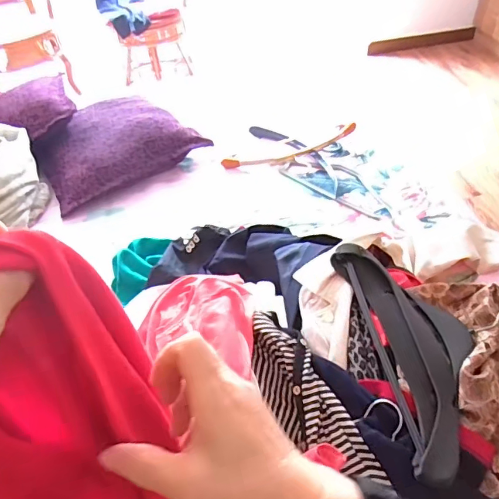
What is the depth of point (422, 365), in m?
0.682
